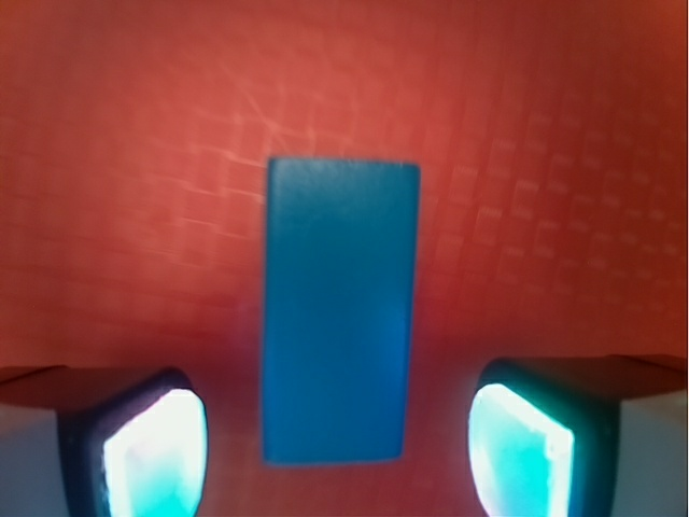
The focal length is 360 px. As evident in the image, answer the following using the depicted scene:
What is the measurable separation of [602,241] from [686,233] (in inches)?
1.22

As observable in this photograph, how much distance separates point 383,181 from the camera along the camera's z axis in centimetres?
6.6

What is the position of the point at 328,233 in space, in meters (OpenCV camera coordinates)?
(0.000, -0.006, 0.066)

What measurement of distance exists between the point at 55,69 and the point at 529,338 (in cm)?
13.2

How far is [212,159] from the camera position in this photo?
0.260 feet

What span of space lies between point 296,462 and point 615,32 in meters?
0.130

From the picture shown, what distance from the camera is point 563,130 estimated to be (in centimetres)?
8.4

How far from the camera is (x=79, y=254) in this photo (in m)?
0.079

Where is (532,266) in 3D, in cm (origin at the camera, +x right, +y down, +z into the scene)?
(5.1, 0.1, 8.7)

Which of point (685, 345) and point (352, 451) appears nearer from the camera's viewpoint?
point (352, 451)

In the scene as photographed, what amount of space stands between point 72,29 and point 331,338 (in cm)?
9.1

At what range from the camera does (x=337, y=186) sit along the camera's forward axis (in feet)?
0.215

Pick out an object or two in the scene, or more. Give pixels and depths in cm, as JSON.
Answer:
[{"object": "blue block", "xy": [339, 312], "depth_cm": 6.7}, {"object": "red tray", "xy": [560, 163], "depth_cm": 8.5}]

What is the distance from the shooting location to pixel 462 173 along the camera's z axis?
0.083 m

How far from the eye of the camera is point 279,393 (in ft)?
0.220

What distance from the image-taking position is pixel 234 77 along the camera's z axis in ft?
0.256

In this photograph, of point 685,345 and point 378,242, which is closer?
point 378,242
